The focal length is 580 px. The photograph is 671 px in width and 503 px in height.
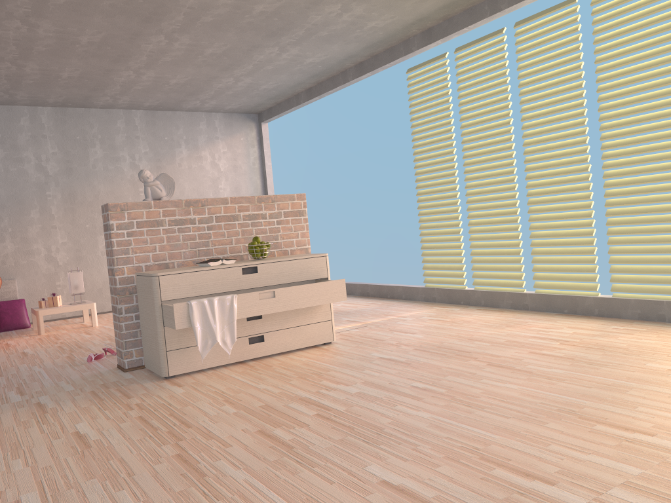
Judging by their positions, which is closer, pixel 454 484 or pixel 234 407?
pixel 454 484

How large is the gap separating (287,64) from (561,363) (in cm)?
418

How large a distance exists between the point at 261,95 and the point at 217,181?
1392 mm

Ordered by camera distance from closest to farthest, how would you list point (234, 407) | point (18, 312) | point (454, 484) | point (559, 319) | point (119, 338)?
point (454, 484) < point (234, 407) < point (119, 338) < point (559, 319) < point (18, 312)

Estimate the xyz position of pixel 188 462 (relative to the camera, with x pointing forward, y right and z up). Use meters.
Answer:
(2.05, -0.52, -0.74)

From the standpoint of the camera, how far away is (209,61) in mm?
5541

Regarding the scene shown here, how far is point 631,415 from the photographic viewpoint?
83.4 inches

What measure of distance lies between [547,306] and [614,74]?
1700mm

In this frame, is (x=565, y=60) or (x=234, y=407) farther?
(x=565, y=60)

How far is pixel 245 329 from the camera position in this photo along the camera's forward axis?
3.57 m

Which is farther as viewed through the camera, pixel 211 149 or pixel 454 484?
pixel 211 149

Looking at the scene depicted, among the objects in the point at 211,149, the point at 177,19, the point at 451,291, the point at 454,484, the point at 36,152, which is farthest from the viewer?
the point at 211,149

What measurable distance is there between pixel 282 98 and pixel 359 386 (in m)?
5.26

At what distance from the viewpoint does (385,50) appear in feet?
18.7

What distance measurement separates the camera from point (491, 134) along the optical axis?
15.5ft

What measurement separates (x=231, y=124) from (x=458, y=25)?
3931 millimetres

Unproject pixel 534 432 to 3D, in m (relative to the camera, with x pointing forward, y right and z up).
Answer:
(2.04, 0.70, -0.64)

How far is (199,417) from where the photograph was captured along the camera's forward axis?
101 inches

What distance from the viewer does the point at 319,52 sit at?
5.58 m

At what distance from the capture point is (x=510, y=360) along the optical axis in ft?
10.0

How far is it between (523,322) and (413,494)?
8.75 ft

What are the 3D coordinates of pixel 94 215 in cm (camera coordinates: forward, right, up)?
(697, -289, 43)

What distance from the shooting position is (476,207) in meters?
4.95
